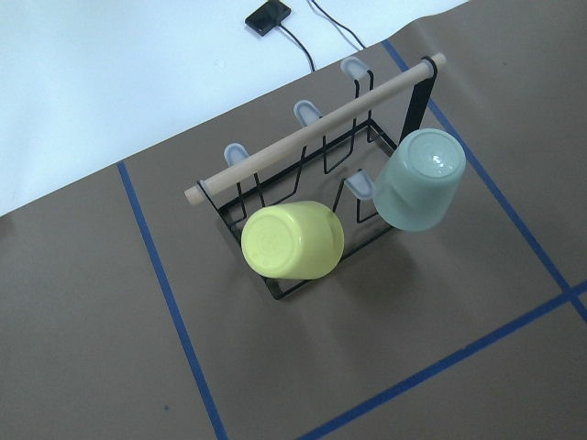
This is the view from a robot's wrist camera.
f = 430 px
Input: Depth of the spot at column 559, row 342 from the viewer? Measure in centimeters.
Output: 45.0 cm
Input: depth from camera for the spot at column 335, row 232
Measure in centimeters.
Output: 36.7 cm
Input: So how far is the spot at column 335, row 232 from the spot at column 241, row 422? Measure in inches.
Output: 9.3 in
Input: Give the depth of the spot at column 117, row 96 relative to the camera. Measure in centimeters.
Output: 72.8 cm
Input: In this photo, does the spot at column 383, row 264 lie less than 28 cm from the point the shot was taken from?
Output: no
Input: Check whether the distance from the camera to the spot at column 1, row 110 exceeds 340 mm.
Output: yes
